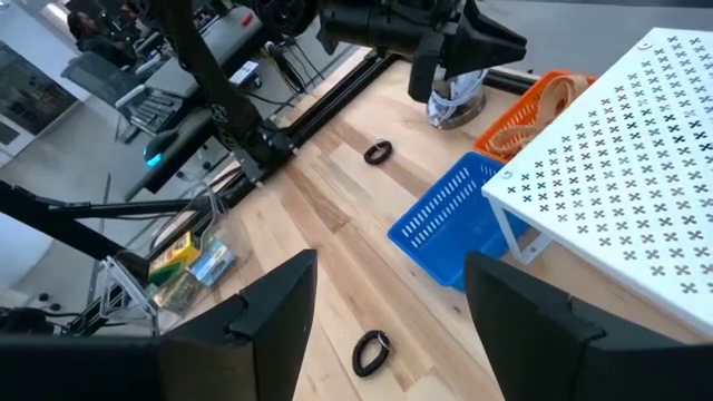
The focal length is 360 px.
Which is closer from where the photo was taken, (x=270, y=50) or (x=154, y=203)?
(x=154, y=203)

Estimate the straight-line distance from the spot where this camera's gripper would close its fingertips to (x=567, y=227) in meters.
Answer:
0.204

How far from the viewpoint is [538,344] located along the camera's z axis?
0.227ft

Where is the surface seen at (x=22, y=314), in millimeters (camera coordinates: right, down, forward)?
(-663, 223, 712)

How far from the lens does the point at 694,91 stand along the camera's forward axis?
0.271 meters

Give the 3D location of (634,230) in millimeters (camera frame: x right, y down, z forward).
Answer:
(182, 18, 234)

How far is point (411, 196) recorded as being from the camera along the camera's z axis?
1.791ft

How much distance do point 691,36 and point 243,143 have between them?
679 mm

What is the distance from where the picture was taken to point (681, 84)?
0.280 meters

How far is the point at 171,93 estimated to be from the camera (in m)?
1.214

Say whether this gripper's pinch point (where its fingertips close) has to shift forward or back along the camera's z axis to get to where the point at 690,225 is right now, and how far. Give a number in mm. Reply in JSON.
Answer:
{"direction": "forward", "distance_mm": 111}

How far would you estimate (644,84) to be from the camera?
0.970 ft

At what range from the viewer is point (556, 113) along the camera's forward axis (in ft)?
1.596

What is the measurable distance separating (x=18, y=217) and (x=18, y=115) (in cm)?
506.7

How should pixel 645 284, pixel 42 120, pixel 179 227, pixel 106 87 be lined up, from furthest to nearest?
pixel 42 120, pixel 106 87, pixel 179 227, pixel 645 284

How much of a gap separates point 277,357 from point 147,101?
1610 mm

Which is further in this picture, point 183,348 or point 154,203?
point 154,203

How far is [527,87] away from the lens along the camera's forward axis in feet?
1.765

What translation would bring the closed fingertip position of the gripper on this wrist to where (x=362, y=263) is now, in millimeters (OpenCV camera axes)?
(-2, 68, 407)

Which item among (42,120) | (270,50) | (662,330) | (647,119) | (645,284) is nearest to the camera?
(645,284)

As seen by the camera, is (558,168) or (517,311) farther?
(558,168)

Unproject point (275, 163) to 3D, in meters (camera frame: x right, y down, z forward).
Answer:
(-0.175, -0.085, 0.784)

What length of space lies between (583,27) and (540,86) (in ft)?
6.043

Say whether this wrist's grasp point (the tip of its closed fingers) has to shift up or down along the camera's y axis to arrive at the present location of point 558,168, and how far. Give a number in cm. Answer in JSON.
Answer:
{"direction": "up", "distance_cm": 4.6}

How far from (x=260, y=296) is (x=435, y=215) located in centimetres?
41.5

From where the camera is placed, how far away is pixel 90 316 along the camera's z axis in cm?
78.8

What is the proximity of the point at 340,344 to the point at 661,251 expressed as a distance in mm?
347
